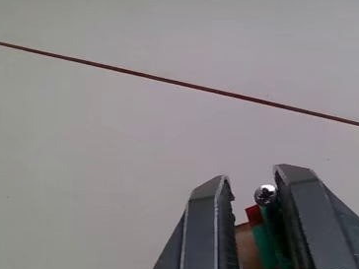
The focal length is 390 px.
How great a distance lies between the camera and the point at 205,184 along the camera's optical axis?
95 millimetres

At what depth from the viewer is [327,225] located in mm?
66

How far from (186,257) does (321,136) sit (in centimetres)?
9.3

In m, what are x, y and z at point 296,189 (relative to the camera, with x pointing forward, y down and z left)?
(0.076, 0.011, -0.024)

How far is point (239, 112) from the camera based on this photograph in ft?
0.518

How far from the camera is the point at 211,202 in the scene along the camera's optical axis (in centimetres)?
8.1

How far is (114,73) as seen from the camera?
19.1 cm

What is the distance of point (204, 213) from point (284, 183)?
0.062ft

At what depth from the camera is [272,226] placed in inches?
3.65

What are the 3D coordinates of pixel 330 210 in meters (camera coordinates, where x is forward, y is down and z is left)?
(0.069, 0.014, -0.028)

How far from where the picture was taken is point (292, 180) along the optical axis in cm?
8.1

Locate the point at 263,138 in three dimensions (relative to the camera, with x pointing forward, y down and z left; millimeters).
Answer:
(147, 2, -32)

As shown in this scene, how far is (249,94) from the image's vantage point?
0.162 m

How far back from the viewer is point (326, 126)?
0.144 meters
